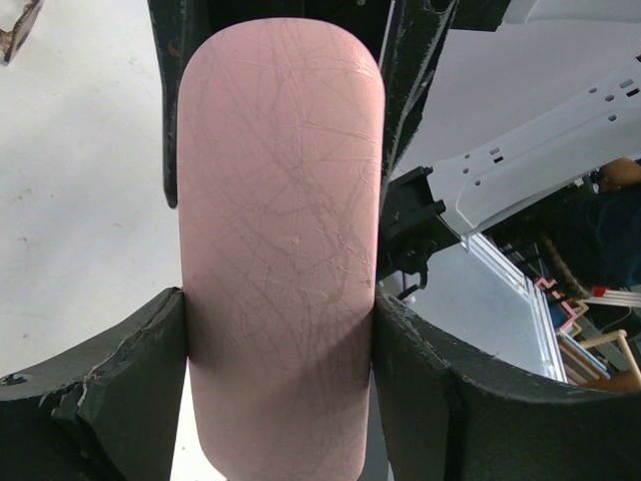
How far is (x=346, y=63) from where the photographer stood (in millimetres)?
111

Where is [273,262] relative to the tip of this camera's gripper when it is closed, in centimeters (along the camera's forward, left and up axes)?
(-3.5, -0.1, 1.4)

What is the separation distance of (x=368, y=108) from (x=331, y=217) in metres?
0.030

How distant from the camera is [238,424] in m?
0.123

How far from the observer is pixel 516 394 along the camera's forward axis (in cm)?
6.2

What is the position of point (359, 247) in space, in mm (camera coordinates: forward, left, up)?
(119, -10, -2)

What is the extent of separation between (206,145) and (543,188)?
1.257ft

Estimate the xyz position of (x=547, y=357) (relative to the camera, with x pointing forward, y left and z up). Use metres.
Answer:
(0.877, -0.440, -0.228)

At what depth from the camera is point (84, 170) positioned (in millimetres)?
361

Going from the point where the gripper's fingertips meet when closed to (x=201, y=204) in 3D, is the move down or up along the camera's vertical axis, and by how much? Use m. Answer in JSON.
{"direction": "up", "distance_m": 0.029}

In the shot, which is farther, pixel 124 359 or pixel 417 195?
pixel 417 195

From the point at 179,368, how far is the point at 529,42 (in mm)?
693

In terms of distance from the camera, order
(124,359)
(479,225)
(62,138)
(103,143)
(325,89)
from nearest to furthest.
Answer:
(124,359)
(325,89)
(62,138)
(103,143)
(479,225)

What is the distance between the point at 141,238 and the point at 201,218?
280 millimetres

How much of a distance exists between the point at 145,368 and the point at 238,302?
3.1 centimetres

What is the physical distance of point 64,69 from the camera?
1.314 feet

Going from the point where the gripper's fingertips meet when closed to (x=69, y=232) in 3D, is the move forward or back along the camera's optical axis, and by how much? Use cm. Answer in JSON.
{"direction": "forward", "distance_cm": 17.5}

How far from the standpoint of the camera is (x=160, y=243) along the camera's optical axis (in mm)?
379

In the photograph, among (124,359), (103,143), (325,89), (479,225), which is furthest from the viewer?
(479,225)

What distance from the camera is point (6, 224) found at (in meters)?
0.292

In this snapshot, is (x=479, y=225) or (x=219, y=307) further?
(x=479, y=225)

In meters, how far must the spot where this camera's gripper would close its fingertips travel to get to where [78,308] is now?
0.223

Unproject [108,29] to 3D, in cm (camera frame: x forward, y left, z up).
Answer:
(47.4, 24.1, 24.0)

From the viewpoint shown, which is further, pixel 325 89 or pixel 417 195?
pixel 417 195

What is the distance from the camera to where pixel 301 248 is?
0.372 ft

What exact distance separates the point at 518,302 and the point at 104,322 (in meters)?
0.839

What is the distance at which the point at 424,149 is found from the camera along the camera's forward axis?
77.6 cm
